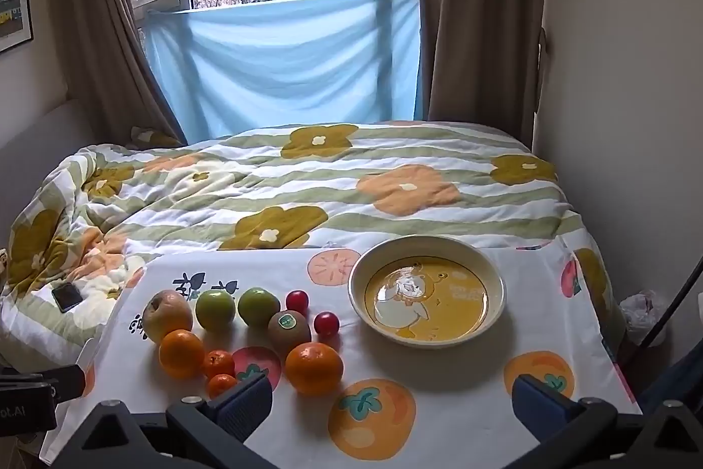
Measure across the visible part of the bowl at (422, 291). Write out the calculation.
Actual size ≈ 20.0 cm
Edge pixels: (348, 291), (504, 291)
Size in pixels = 504 - 348 = 156 px
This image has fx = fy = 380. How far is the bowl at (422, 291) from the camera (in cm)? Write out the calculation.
Depth = focal length × actual size / size in pixels = 380 × 20.0 / 156 = 48.7 cm
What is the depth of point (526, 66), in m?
1.33
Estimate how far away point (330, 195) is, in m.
1.04
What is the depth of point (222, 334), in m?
0.46
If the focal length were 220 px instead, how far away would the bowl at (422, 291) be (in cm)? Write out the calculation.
Depth = focal length × actual size / size in pixels = 220 × 20.0 / 156 = 28.2 cm
